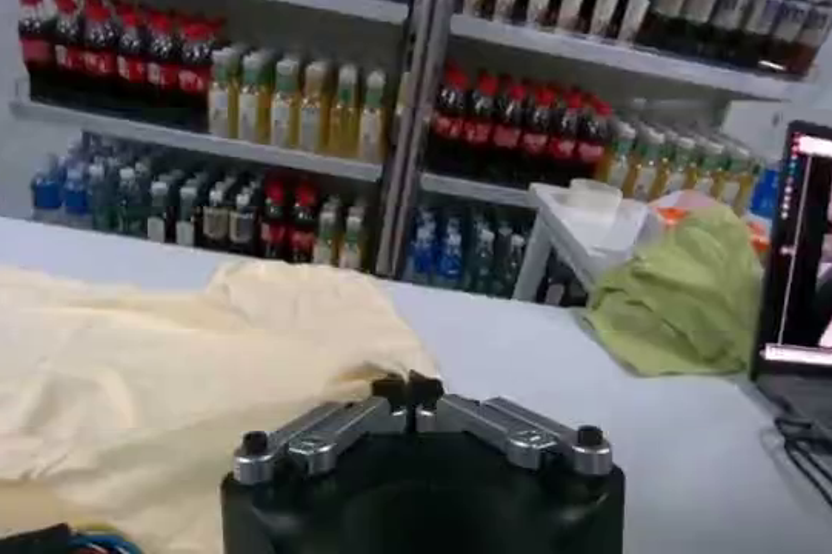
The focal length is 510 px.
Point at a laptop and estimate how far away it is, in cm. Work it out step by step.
Pixel: (815, 348)
Opposite edges: (815, 125), (815, 427)
Size in the image = 427 - 125 = 302 px
Actual size: about 28.1 cm
Depth = focal length * actual size / size in the image = 510 * 28.1 / 302 = 47.5 cm
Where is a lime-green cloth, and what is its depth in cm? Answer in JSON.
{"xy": [669, 313], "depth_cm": 57.2}
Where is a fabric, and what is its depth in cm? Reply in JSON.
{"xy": [85, 393], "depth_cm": 32.9}
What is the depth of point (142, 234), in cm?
134.3
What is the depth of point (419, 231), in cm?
132.4
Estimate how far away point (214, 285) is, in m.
0.476
